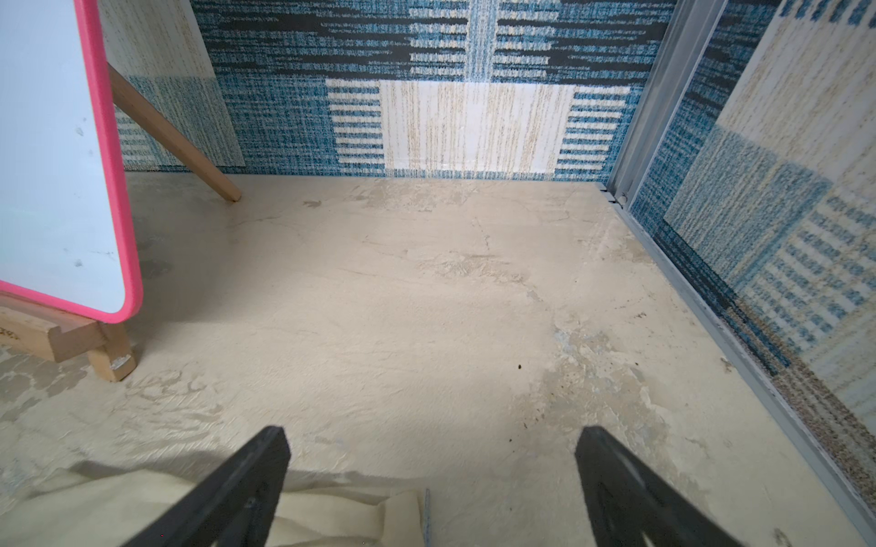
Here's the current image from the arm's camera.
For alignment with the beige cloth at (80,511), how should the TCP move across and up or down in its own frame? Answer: 18.3cm left, 8.7cm down.
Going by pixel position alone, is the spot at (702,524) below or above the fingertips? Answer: Below.
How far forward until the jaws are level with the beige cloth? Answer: 2.6cm.
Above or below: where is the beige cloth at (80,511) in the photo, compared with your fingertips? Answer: Below.
